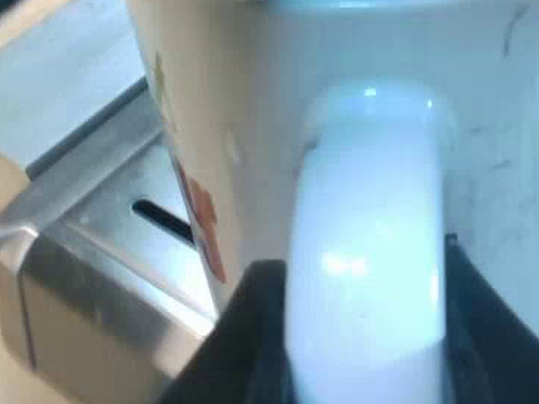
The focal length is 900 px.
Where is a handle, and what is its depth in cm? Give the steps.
Position in the image: (366, 257)
Endpoints: (288, 267), (441, 270)
Size in pixels = √((441 - 288)² + (270 - 267)²) = 153 px
True size ≈ 1.6 cm
Distance = focal length · true size / size in pixels = 900 · 1.6 / 153 = 9.4 cm
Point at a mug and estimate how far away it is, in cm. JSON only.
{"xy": [389, 2], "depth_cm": 11.1}
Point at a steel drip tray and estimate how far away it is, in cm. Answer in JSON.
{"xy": [106, 309], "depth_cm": 20.7}
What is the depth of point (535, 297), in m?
0.148
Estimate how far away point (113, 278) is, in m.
0.209
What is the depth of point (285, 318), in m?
0.090
